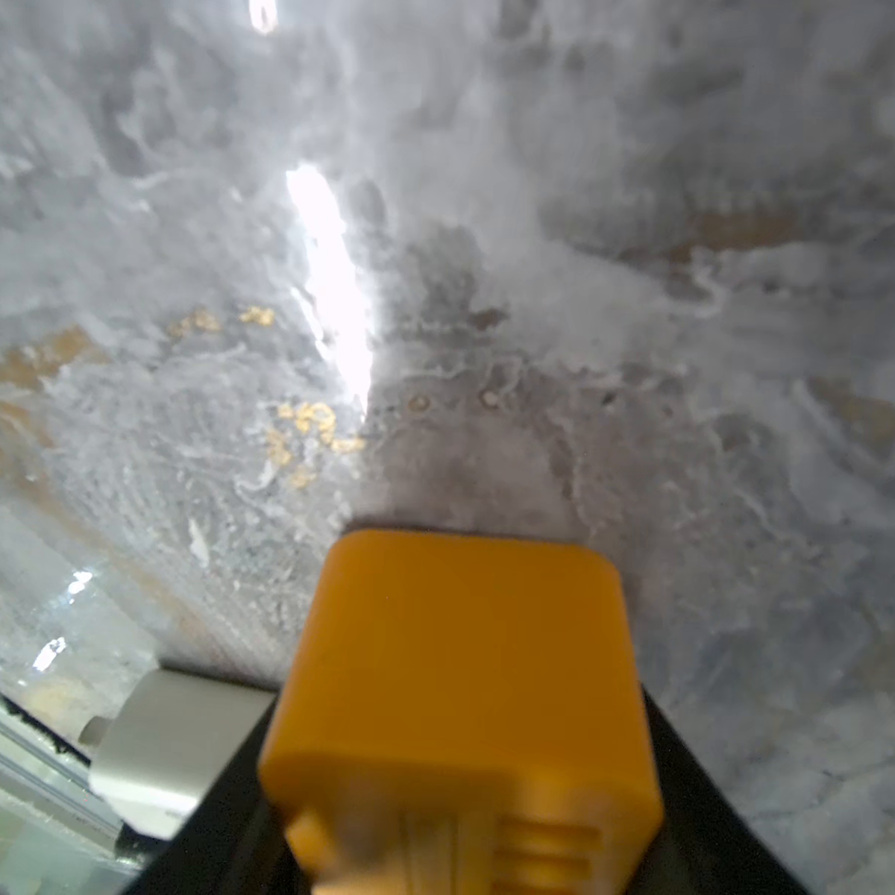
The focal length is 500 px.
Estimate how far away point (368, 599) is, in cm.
6.9
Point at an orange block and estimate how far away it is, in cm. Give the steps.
Location: (456, 759)
Opposite edges: (276, 712), (644, 712)
Apparent size = 644 - 276 = 368 px
Real size ≈ 4.5 cm
Distance = focal length * real size / apparent size = 500 * 4.5 / 368 = 6.1 cm
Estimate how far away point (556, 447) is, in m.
0.064
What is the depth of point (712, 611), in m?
0.076
